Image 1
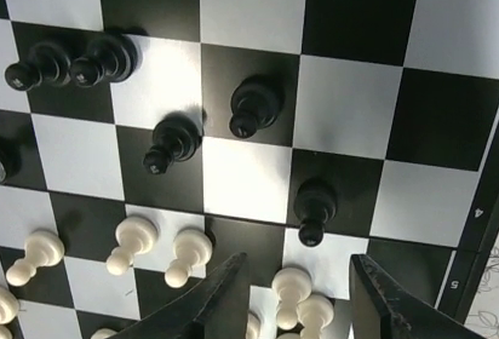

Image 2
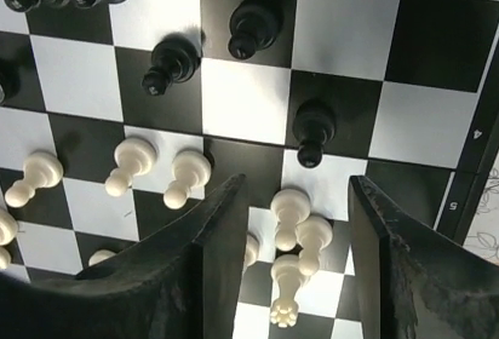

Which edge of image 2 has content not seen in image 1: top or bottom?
bottom
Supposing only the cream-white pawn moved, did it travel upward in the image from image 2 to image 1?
no
